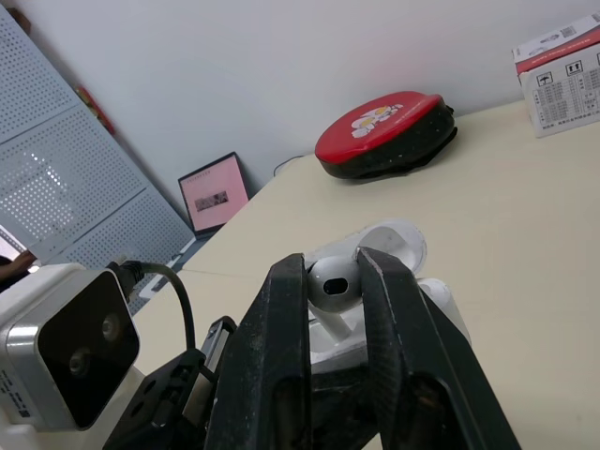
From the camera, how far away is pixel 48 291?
123 millimetres

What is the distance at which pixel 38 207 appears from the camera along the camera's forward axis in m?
1.212

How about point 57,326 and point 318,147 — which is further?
point 318,147

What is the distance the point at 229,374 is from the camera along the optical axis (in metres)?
0.061

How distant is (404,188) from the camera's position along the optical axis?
0.521 meters

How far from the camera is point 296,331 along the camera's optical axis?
0.065m

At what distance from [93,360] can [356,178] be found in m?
0.533

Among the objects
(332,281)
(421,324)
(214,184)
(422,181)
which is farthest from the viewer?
(214,184)

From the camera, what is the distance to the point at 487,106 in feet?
1.881

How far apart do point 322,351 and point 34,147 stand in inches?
56.78

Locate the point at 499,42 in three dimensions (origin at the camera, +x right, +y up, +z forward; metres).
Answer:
(0.281, 0.260, 0.510)

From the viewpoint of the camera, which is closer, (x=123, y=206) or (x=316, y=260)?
(x=316, y=260)

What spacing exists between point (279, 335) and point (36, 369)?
0.086 metres

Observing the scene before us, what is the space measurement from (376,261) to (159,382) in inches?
4.20

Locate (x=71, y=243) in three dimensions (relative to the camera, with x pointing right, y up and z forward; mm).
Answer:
(-800, -60, 1265)

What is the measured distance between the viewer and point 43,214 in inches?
47.98

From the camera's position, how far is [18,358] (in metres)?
0.103

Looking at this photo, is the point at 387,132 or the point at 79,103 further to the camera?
the point at 79,103

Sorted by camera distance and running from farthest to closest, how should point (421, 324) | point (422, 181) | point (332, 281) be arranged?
point (422, 181)
point (332, 281)
point (421, 324)

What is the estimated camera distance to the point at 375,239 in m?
0.112

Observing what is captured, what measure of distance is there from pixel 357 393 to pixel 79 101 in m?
1.503

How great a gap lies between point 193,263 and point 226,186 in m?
0.442

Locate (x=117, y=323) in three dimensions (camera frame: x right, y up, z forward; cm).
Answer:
(-7.0, -3.7, 13.9)
